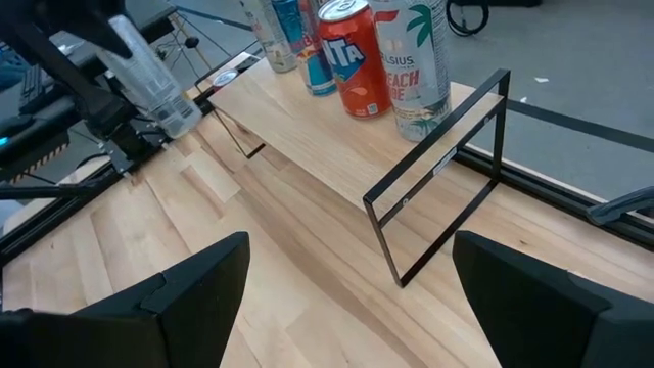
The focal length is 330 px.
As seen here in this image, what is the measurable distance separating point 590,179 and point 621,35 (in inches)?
39.20

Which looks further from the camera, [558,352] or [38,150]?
[38,150]

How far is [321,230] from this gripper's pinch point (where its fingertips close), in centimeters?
38.9

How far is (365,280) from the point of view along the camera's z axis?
42.4 cm

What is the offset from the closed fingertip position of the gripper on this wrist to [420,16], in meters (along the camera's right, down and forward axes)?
(0.061, -0.143, 0.133)

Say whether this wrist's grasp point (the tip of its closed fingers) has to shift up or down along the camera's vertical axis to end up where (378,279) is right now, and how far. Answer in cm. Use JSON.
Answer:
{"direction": "down", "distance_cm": 10.0}

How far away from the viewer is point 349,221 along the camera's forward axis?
48.8cm

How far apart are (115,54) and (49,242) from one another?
534 mm

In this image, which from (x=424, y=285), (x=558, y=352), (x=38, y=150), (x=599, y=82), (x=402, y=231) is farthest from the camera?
(x=599, y=82)

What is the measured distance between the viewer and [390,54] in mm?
275

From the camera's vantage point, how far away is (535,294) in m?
0.07

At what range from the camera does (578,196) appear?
386 millimetres

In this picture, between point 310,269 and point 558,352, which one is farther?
point 310,269

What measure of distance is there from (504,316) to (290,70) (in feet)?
1.64

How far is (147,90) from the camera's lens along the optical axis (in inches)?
16.44

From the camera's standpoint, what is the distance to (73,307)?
1.828 ft

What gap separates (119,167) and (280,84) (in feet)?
1.58

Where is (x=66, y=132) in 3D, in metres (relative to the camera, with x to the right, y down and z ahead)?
(-0.822, -0.170, 1.047)

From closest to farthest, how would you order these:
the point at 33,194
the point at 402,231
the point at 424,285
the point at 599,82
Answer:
the point at 424,285 < the point at 402,231 < the point at 33,194 < the point at 599,82

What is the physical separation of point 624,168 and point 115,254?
1.71 metres

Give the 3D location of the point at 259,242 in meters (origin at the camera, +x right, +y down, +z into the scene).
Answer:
(-0.101, 0.089, 0.517)

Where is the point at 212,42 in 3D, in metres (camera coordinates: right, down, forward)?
(-1.171, -1.498, 3.444)

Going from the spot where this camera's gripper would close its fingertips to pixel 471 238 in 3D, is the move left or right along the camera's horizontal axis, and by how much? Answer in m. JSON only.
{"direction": "right", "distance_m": 0.033}

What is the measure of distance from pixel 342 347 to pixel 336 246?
133 mm

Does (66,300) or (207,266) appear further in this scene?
(66,300)

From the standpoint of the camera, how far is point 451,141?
12.67 inches

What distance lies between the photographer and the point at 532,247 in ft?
1.26
